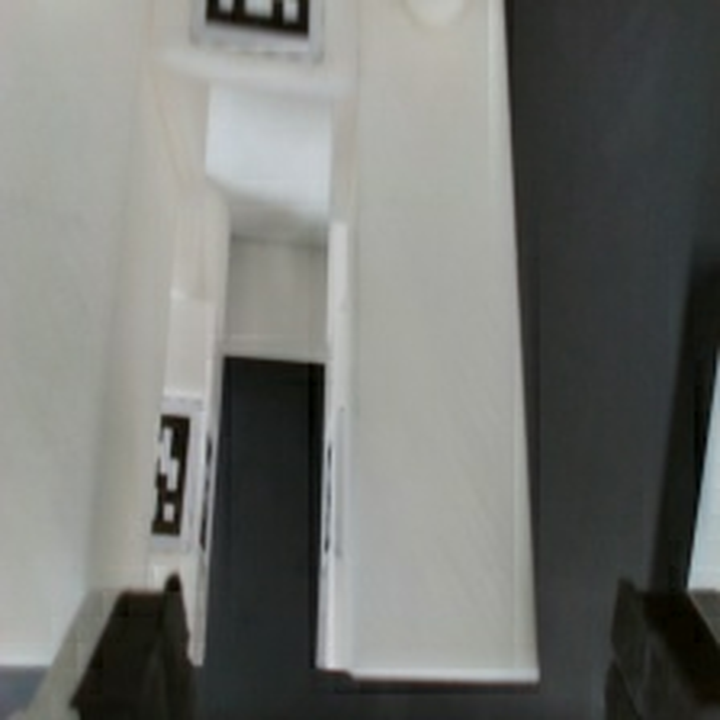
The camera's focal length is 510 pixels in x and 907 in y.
how far away is point [445, 589] from the camera in this shot Answer: 10.4 cm.
how far away is point [496, 477] from the camera in this shot Answer: 10.5 cm.
how far away is point [522, 207] from the camera in this shot Answer: 20.7 cm.
how far away is point [123, 454] from the camera in this shot Answer: 10.4 cm.
how far away is point [75, 483] from the camera in this shot Answer: 9.4 cm.
how far away is point [535, 400] from the camera in this shot Answer: 21.9 cm.
Estimate depth: point [670, 239]. Answer: 21.5 cm.
distance from point [535, 400] to point [445, 589]? Answer: 12.9 cm.
